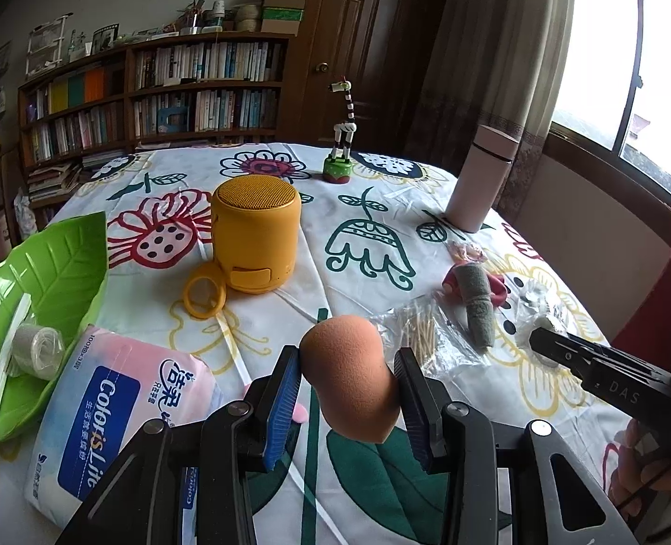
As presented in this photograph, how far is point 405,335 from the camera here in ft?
0.734

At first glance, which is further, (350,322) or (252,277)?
(252,277)

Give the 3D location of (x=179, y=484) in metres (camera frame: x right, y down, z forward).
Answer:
(-0.043, 0.057, 0.054)

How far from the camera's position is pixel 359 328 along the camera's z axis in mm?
113

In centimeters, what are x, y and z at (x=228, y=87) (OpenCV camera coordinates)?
(-53.5, -90.8, 114.5)

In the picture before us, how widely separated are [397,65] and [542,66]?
909mm

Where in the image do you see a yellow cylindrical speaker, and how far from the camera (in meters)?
(256, 232), 0.194 meters

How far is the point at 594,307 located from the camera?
80.0cm

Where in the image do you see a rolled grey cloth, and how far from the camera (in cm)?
(480, 303), 23.8 cm

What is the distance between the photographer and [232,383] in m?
0.173

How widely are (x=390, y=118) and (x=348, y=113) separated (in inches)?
58.31

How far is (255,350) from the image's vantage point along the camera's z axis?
196 mm

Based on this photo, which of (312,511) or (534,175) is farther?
(534,175)

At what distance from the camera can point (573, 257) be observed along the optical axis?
2.963 ft

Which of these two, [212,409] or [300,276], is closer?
[212,409]

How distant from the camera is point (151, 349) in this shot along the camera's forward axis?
4.98 inches

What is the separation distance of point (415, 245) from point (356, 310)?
0.140 metres

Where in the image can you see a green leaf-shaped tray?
[63, 265]

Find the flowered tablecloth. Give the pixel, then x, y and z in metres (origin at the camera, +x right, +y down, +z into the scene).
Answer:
(345, 223), at (0.012, -0.059, 0.345)

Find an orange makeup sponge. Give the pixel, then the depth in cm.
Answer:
[351, 383], 10.1 cm

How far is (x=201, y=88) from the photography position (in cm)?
108.9

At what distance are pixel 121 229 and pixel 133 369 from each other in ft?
0.767
